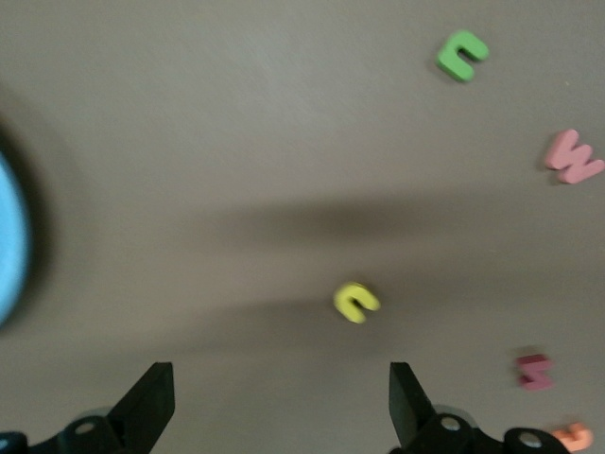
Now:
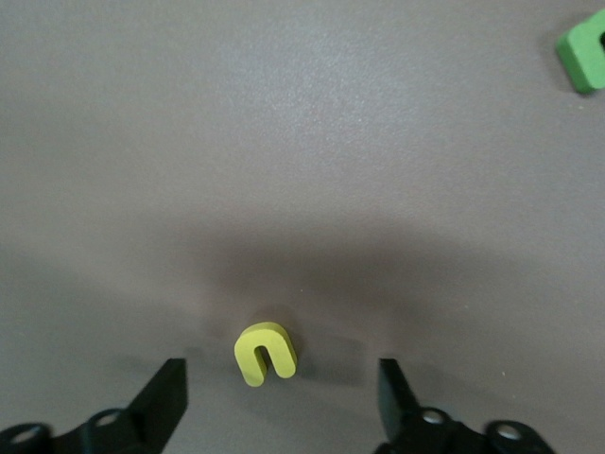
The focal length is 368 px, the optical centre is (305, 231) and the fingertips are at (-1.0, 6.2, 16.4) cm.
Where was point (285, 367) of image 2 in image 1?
[373, 304]
